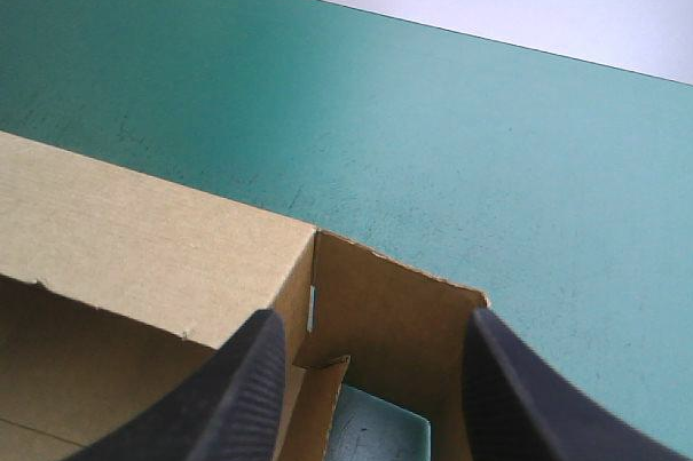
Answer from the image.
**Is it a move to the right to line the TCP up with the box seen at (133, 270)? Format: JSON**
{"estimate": false}

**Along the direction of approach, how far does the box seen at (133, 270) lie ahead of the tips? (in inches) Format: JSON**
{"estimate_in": 6.0}

